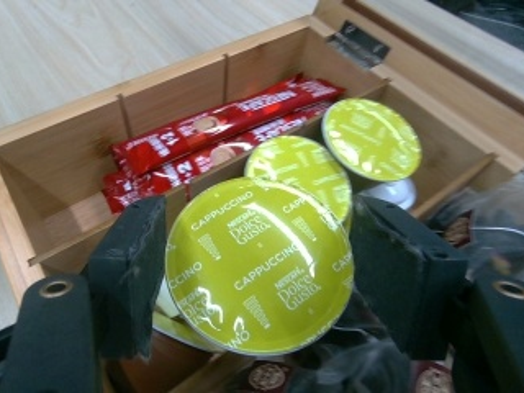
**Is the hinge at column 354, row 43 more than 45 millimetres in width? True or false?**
False

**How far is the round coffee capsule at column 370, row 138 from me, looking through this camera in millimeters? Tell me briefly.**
Around 182 millimetres.

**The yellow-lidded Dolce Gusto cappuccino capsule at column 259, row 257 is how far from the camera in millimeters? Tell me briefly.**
Close to 87 millimetres.

